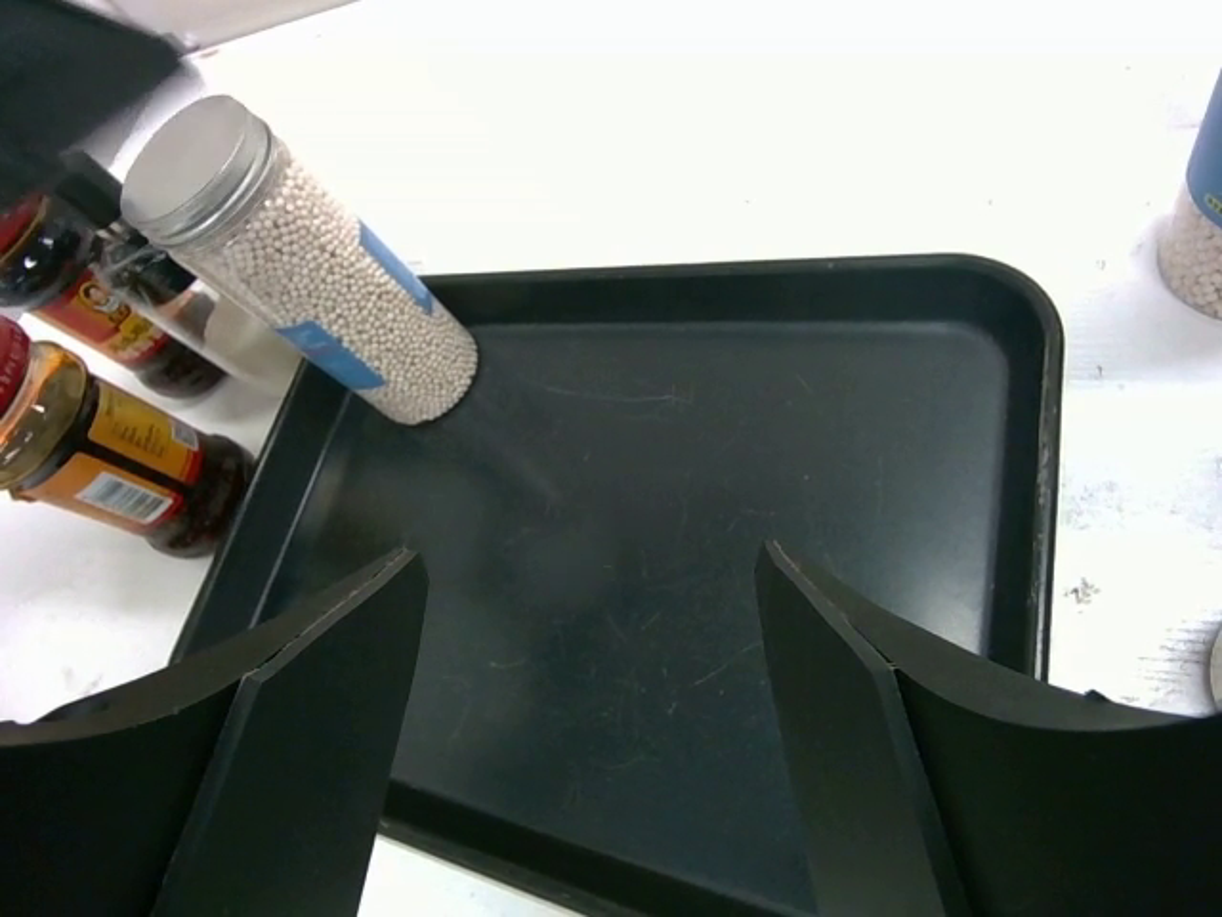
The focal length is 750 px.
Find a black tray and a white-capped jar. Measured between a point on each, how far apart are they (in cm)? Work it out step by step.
Black tray: pixel (659, 419), depth ≈ 31.8 cm
White-capped jar: pixel (218, 191), depth ≈ 24.5 cm
Gap in the image plane ≈ 16.5 cm
Depth gap = 31.8 - 24.5 = 7.3 cm
Distance = sqrt(gap in the image plane^2 + depth gap^2) = sqrt(16.5^2 + 7.3^2) = 18.0 cm
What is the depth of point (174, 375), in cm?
42.9
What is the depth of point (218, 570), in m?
0.348
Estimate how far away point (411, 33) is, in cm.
53.8
